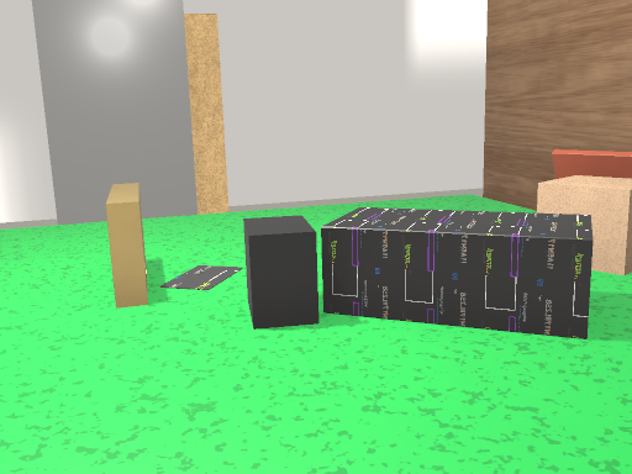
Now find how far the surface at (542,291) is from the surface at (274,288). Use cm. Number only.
20.0
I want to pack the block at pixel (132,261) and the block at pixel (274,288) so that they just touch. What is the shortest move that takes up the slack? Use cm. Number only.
8.9
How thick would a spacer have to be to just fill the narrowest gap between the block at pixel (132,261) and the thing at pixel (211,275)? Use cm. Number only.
1.2
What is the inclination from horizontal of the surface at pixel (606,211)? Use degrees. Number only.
90
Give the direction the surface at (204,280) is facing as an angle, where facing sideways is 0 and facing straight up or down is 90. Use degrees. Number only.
90
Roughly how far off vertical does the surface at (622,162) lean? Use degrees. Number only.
20
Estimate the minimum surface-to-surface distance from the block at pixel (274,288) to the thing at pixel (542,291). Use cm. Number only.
0.8
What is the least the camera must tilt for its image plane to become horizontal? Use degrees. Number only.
78
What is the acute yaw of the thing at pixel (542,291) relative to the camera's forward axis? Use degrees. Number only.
68
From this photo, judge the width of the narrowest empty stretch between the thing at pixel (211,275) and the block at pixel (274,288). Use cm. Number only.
5.6
